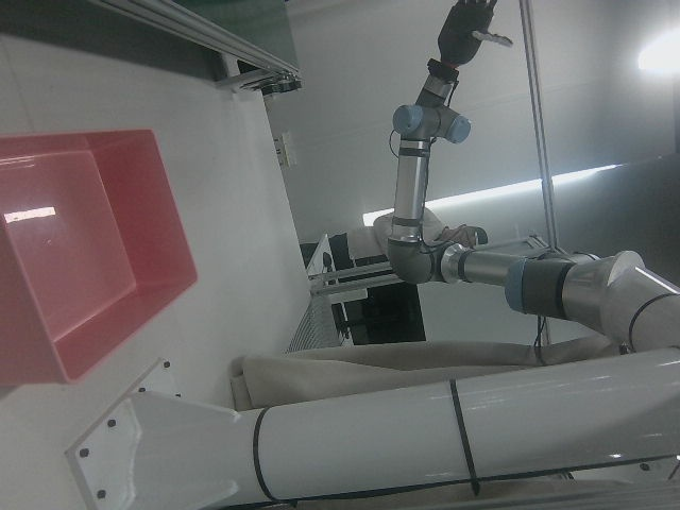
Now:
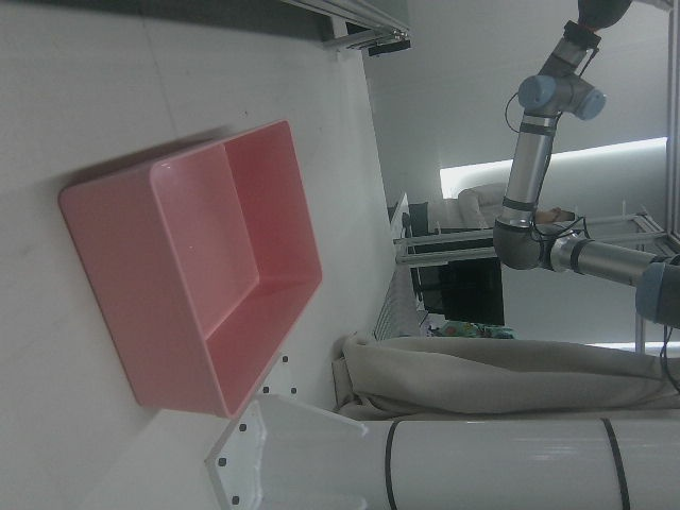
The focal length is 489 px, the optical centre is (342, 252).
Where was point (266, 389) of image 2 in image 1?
[142, 390]
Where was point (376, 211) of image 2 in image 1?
[284, 242]
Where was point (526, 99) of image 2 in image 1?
[399, 126]
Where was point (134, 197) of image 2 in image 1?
out of view
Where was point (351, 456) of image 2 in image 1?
[221, 441]
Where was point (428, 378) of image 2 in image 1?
[323, 384]
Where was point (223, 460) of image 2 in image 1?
[85, 451]
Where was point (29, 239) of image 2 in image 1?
out of view
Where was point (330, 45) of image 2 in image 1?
[223, 84]
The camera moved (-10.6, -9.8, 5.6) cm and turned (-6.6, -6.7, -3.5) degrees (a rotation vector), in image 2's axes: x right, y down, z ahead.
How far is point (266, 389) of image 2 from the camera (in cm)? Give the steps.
Match in image 1: (142, 390)
Lens distortion: small
With the camera's turn undone = (142, 390) rotated by (6.6, 6.7, 3.5) degrees = (204, 317)
Parallax in y = 317 - 389 = -72 px
Pixels from centre = 317 - 252 = 65 px
Depth = (focal length * move down - pixels from centre * move ahead) / parallax = (489 * (-9.8) - 65 * 5.6) / (-72) = (-4792.2 - 364) / (-72) = -5156.2 / (-72) = 71.6 cm
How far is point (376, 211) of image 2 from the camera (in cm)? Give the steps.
Match in image 1: (284, 242)
Lens distortion: small
With the camera's turn undone = (284, 242) rotated by (6.6, 6.7, 3.5) degrees = (344, 184)
Parallax in x = 344 - 376 = -32 px
Pixels from centre = 344 - 342 = 2 px
Depth = (focal length * move right - pixels from centre * move ahead) / parallax = (489 * (-10.6) - 2 * 5.6) / (-32) = (-5183.4 - 11.2) / (-32) = -5194.6 / (-32) = 162.3 cm
